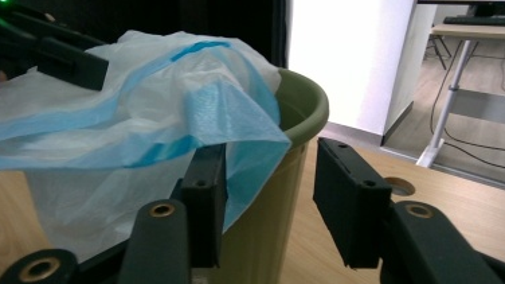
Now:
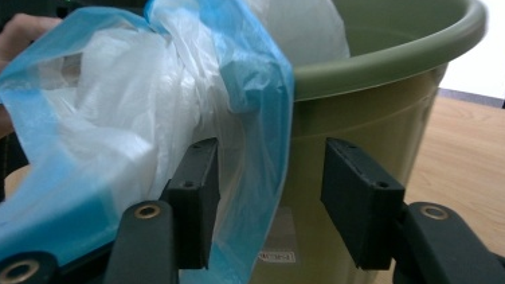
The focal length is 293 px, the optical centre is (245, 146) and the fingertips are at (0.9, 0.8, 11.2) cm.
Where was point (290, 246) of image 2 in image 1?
[204, 274]
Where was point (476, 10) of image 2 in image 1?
[324, 103]
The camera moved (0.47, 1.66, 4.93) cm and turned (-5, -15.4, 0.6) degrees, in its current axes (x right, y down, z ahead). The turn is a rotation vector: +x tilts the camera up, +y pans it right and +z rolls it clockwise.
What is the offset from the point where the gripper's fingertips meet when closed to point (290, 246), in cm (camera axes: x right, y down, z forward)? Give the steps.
Match in image 1: (204, 274)
Lens distortion: small
Corrected for the turn = (204, 274) rotated by (5, 15.4, -0.6) degrees = (284, 244)
Parallax in x = 284 - 290 = -6 px, too small to triangulate
Depth: about 16.6 cm
Right of the camera = (x - centre x) * depth / focal length = (290 - 245) * 16.6 / 293 = 2.5 cm
Down from the camera = (y - centre y) * depth / focal length = (246 - 146) * 16.6 / 293 = 5.7 cm
From the fingertips = (right, down, depth) - fingertips = (2.5, 5.7, 16.6) - (0.9, 0.8, 11.2) = (1.6, 4.9, 5.4) cm
Would closing now pinch that exact spot? no
